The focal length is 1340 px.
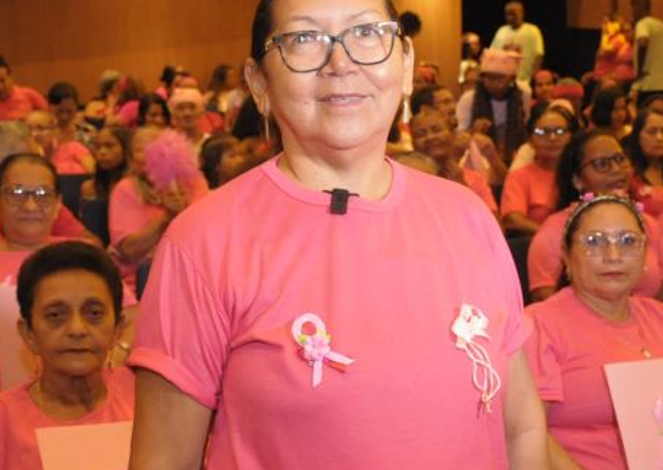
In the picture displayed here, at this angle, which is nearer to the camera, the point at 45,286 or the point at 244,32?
the point at 45,286

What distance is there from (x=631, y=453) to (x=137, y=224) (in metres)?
3.05

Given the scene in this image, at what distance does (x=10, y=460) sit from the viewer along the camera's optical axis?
281 cm

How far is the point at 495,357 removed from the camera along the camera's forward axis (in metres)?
1.67

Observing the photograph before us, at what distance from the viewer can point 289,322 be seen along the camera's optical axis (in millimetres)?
1579

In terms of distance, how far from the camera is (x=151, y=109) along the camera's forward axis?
8948 mm

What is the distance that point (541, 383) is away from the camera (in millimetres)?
3319

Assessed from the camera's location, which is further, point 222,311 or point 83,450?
point 83,450

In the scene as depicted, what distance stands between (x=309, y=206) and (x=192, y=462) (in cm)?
35

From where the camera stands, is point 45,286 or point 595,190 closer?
point 45,286

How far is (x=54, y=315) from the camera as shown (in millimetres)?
2955

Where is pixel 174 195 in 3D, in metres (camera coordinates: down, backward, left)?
(-0.17, -5.66, 0.66)

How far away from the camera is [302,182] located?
5.54 ft

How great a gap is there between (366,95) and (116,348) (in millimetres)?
2072

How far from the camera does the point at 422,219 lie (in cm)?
170

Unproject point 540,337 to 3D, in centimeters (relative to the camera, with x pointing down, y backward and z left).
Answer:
(26, -339, -53)

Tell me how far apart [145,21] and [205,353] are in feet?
47.0

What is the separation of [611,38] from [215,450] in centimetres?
1238

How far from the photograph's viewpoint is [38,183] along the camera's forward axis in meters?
4.44

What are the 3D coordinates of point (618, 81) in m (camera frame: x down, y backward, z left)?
(-1.47, -12.82, -2.76)

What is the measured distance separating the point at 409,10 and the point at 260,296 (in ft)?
51.2

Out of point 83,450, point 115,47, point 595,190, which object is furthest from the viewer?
point 115,47

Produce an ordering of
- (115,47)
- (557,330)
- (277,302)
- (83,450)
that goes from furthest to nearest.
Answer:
(115,47) → (557,330) → (83,450) → (277,302)
